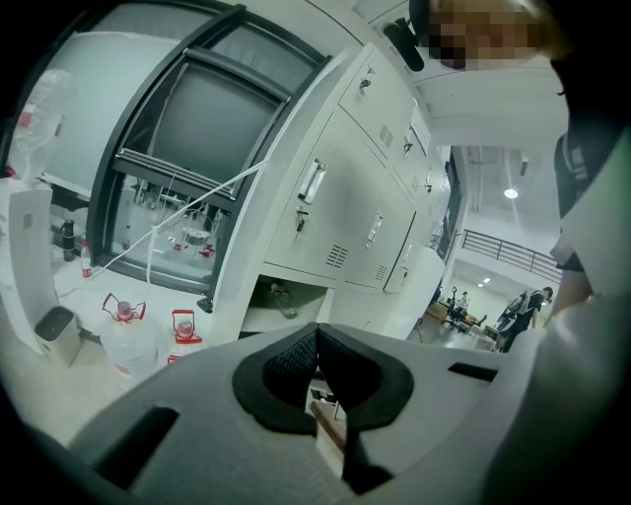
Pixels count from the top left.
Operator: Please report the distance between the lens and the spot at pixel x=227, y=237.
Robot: about 906 millimeters
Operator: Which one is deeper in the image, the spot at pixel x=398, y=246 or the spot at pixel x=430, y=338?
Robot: the spot at pixel x=430, y=338
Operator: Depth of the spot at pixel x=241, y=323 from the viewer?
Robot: about 338 millimeters
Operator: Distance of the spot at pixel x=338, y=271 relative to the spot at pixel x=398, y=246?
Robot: about 367 millimeters
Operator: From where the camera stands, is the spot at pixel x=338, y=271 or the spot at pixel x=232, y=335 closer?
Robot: the spot at pixel x=232, y=335
